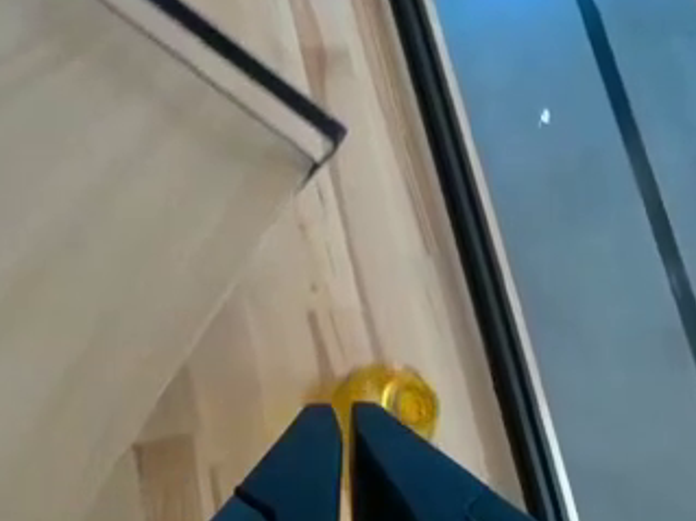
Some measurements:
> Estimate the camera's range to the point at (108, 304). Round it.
Approximately 0.30 m.
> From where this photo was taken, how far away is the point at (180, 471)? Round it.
Approximately 0.42 m.
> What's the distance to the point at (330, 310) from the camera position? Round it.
Approximately 0.51 m.
